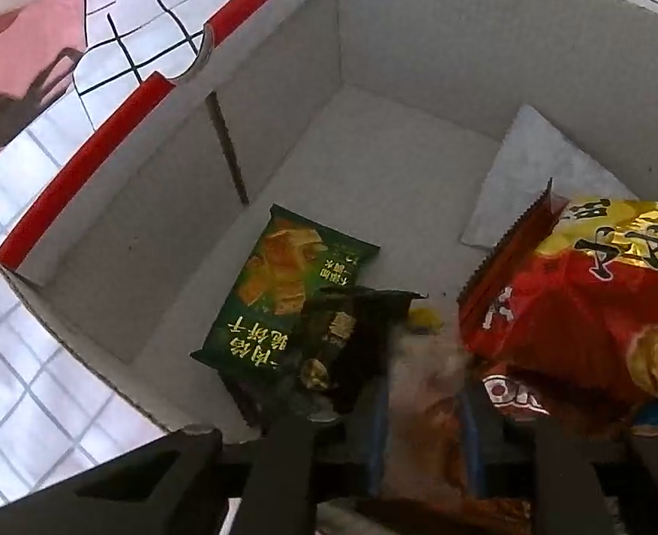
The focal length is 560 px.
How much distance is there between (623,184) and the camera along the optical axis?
9.19 inches

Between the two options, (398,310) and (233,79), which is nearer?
(398,310)

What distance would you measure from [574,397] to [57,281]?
0.602 ft

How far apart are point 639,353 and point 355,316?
95 mm

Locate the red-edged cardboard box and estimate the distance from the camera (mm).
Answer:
[579,4], 201 mm

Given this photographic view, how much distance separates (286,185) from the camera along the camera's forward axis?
28.8cm

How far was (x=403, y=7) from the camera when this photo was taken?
9.92 inches

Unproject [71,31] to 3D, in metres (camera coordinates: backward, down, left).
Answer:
(-0.381, -0.180, 0.209)

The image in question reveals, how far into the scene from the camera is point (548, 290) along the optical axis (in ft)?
0.55

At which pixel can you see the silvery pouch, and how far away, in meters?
[542,175], 0.246 meters

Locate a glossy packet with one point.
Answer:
[429,423]

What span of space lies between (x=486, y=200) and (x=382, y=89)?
0.293ft

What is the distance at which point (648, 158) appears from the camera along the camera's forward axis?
0.24 meters

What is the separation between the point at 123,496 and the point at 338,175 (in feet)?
0.74

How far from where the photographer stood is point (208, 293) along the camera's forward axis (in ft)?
0.87

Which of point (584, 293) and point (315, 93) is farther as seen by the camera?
point (315, 93)

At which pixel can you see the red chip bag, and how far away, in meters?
(609, 297), 0.163 meters

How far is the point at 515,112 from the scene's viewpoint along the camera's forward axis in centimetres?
26.5

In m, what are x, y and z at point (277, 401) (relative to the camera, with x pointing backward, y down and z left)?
(-0.195, 0.047, 0.019)

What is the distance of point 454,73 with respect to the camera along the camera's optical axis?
267 mm

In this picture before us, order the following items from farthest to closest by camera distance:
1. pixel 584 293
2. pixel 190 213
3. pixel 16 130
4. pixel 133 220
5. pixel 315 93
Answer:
pixel 16 130 → pixel 315 93 → pixel 190 213 → pixel 133 220 → pixel 584 293
